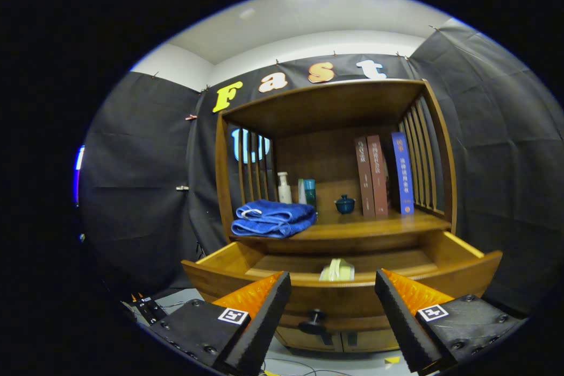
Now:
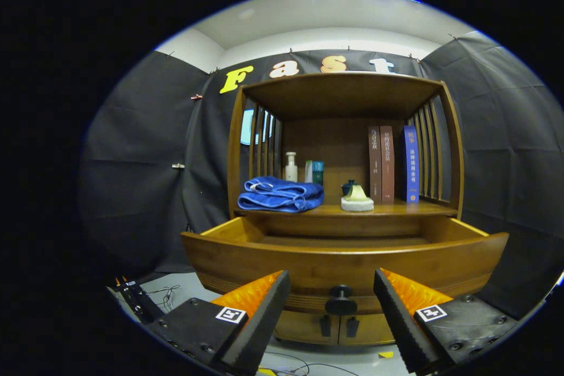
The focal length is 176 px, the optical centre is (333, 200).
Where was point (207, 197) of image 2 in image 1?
[214, 216]
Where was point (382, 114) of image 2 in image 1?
[371, 121]
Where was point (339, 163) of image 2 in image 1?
[332, 178]
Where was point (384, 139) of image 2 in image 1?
[372, 150]
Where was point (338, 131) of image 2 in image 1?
[328, 144]
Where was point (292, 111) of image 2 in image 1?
[279, 128]
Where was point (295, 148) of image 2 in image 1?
[287, 166]
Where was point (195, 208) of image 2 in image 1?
[203, 227]
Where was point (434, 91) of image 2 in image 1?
[417, 92]
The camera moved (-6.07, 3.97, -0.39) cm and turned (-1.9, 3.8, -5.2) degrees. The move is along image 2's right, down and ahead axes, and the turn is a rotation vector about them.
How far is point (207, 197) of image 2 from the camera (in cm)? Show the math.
Same point in image 1: (214, 216)
Lens distortion: too large to triangulate
Depth by eye ≈ 104.4 cm
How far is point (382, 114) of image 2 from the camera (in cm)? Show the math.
Same point in image 1: (371, 121)
Lens distortion: too large to triangulate
Depth by eye ≈ 59.0 cm
